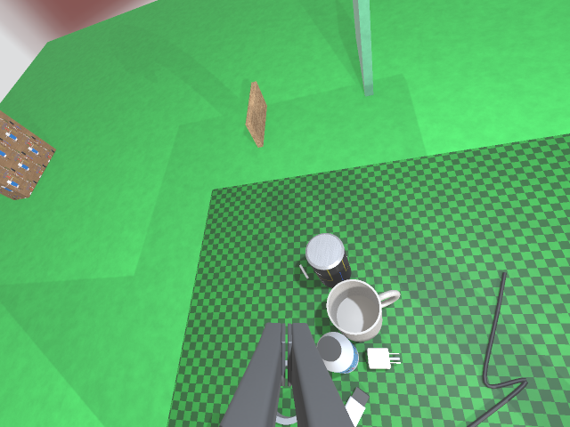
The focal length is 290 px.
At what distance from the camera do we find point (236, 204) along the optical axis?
0.742m

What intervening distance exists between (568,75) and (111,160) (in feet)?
10.267

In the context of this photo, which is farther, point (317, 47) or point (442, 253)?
point (317, 47)

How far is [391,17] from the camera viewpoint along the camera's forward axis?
2238mm

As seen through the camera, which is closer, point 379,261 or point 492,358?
point 492,358

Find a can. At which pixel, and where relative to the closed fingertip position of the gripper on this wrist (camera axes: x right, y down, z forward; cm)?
(328, 259), offset (7.0, 1.3, 32.9)

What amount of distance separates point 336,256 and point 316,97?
1.821 meters

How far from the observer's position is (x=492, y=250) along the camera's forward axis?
51.2 cm

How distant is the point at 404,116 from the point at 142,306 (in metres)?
1.889

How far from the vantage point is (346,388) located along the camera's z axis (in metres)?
0.477

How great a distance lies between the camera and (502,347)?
443 mm

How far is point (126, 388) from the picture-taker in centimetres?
141.2

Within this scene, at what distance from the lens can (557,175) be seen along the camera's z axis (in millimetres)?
542

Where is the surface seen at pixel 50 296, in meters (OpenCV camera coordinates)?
(-1.531, 0.543, 1.864)

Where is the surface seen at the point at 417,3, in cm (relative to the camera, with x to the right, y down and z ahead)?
(103.2, -164.3, 222.8)

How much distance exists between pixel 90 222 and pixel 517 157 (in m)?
2.449

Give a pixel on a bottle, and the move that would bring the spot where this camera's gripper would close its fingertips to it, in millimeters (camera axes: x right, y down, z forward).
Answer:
(337, 353), offset (67, 117, 228)

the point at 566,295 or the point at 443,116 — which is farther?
the point at 443,116

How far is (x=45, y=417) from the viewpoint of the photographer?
1463 millimetres

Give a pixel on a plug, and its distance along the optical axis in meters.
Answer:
(380, 358), 0.455 meters

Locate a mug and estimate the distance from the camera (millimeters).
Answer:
(358, 309), 527 millimeters
